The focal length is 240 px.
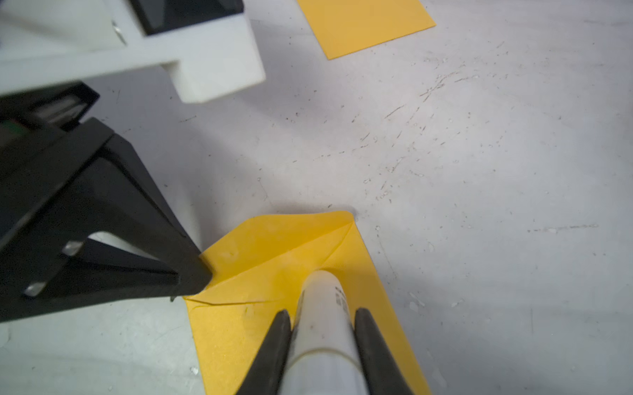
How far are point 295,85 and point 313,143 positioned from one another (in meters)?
0.050

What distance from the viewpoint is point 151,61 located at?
0.070 meters

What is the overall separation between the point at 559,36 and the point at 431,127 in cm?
17.4

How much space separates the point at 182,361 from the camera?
0.133 meters

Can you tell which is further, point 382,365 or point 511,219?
point 511,219

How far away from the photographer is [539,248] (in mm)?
159

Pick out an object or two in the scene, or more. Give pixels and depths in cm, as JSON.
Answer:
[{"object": "white cylindrical glue stick", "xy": [325, 342], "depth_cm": 7.2}]

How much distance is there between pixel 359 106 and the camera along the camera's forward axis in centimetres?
18.4

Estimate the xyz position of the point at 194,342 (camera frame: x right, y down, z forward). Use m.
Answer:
(-0.067, 0.075, 0.135)

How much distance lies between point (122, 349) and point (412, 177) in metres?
0.200

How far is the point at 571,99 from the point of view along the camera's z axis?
0.196 metres

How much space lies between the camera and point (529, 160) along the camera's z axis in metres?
0.178

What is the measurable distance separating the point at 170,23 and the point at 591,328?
259mm

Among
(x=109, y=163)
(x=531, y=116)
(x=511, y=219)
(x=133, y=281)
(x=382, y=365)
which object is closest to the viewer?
(x=382, y=365)

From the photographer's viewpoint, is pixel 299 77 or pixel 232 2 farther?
pixel 299 77

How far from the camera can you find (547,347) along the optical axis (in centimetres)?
14.3

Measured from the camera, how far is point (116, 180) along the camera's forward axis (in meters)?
0.094

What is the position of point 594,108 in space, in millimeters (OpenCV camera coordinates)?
(237, -71, 195)
